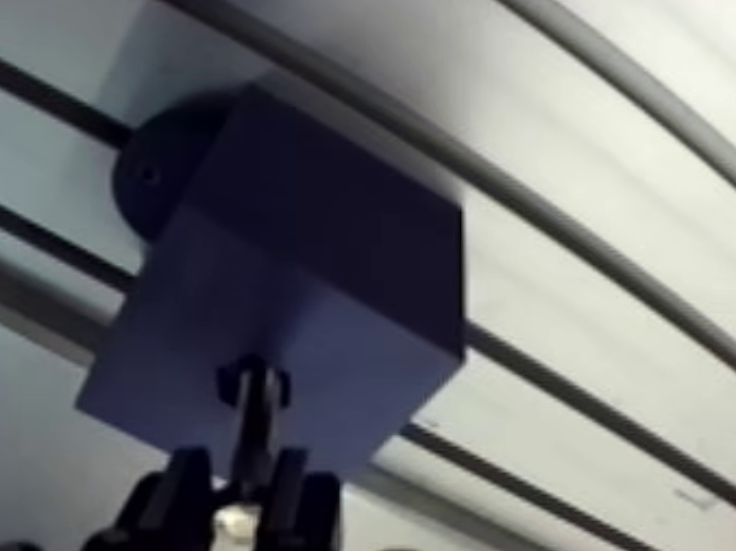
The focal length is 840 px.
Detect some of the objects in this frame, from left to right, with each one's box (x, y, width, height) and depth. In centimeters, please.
dark blue box: [78, 89, 388, 386]; 18.3 cm
dark blue round part: [111, 94, 122, 148]; 22.9 cm

